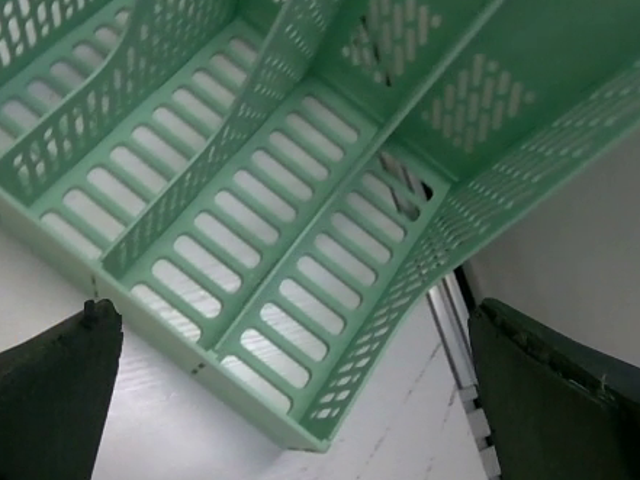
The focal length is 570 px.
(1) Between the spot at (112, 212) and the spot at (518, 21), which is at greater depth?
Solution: The spot at (112, 212)
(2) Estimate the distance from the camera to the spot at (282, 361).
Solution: Approx. 40.1 cm
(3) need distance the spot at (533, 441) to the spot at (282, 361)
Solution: Approx. 30.3 cm
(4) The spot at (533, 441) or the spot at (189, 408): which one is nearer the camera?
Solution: The spot at (533, 441)
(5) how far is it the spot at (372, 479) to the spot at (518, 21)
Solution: Approx. 31.2 cm
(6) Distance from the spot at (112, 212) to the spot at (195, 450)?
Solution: Approx. 16.9 cm
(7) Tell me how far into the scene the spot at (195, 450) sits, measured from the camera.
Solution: Approx. 36.8 cm
